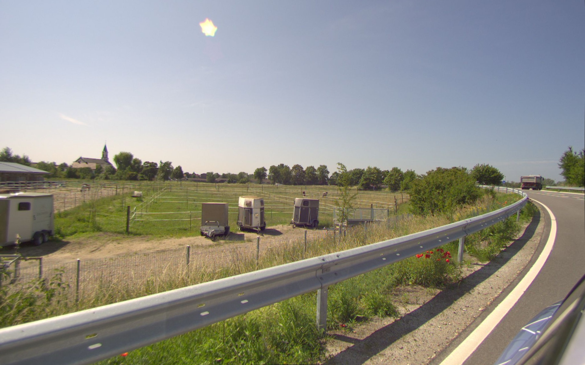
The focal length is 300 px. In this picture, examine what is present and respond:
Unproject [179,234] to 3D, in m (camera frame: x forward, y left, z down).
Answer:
(21.96, 7.94, 3.86)

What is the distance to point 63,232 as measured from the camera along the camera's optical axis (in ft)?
62.4

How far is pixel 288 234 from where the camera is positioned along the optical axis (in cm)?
2427

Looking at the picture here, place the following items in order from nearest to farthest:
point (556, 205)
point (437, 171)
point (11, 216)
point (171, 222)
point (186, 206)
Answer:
point (11, 216) < point (556, 205) < point (171, 222) < point (437, 171) < point (186, 206)

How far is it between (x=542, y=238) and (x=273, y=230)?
19234 mm

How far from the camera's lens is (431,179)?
96.5 ft

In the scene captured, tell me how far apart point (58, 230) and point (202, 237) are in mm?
8682

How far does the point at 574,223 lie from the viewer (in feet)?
33.6

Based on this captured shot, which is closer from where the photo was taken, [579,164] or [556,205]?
[556,205]

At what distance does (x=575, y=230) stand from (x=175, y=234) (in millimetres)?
20852

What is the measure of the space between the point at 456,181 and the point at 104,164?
102 ft

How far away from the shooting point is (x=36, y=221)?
54.5 ft

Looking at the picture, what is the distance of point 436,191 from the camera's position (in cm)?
2693

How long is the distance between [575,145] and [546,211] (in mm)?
60628

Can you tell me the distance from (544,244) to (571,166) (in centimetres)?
6786

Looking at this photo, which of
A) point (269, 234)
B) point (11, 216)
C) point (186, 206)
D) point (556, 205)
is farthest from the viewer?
point (186, 206)

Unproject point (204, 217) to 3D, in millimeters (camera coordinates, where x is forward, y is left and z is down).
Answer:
(21329, 5931, 2640)

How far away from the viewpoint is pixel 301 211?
28.6 metres

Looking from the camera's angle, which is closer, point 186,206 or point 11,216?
point 11,216

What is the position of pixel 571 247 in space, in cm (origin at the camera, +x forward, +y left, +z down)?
(672, -629, 146)

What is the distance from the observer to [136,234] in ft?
73.1

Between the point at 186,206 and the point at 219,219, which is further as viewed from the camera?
the point at 186,206

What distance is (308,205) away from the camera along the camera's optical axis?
2900cm
